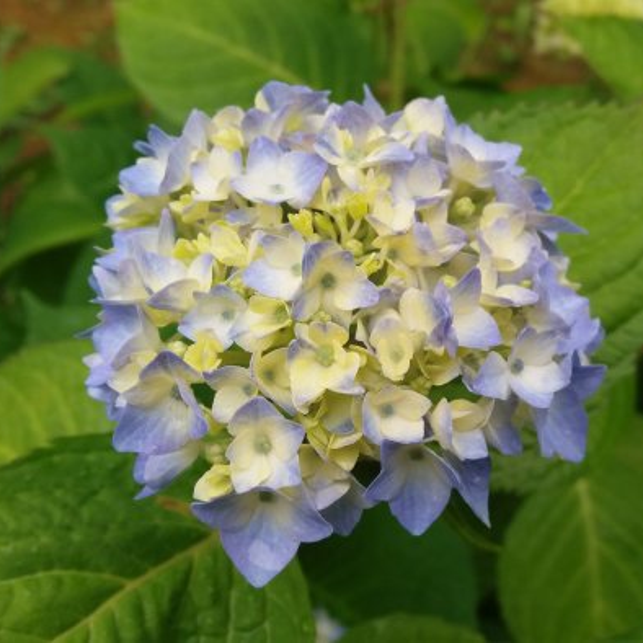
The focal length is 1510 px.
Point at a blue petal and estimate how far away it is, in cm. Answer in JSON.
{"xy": [261, 531], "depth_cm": 35.9}
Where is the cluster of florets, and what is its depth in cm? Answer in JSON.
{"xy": [332, 319], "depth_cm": 35.7}
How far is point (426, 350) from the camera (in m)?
0.36
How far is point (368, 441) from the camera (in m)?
0.36
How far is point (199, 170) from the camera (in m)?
0.38
